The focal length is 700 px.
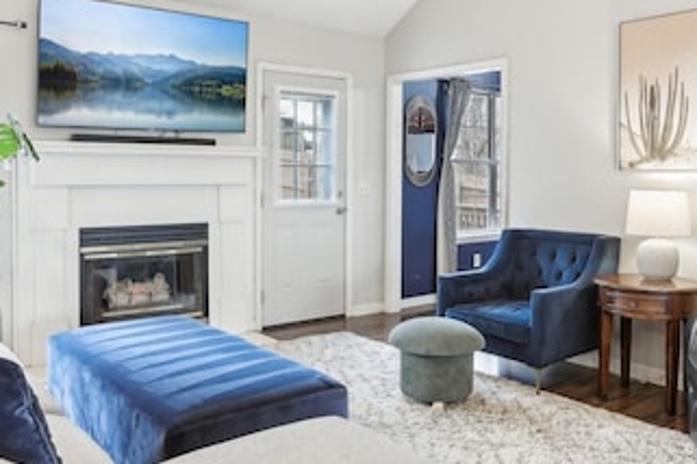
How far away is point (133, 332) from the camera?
317cm

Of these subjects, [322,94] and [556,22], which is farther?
[322,94]

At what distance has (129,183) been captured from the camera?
4.59 m

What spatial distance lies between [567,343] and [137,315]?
278 cm

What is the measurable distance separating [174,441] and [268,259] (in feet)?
10.5

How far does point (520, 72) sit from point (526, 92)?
0.48ft

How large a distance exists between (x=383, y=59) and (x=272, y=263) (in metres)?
1.94

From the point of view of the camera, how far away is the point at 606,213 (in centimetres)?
418

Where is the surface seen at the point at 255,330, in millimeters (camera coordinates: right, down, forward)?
(-678, 714, 5236)

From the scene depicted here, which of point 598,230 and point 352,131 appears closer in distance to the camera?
point 598,230

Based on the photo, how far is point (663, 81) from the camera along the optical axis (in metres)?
3.81

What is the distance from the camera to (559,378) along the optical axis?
4.08 m

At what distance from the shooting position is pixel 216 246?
16.5 feet

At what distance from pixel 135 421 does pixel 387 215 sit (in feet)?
12.4

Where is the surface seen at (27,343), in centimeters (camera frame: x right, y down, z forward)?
(-193, 66, 435)

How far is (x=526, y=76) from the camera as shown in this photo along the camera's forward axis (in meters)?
4.56

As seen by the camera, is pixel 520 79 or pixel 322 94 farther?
pixel 322 94

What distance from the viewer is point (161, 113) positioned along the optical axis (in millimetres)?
4632

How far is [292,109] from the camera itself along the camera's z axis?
5.40 m

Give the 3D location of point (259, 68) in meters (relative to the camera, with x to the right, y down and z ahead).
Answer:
(-0.65, -1.22, 5.12)

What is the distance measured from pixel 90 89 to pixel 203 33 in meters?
0.88
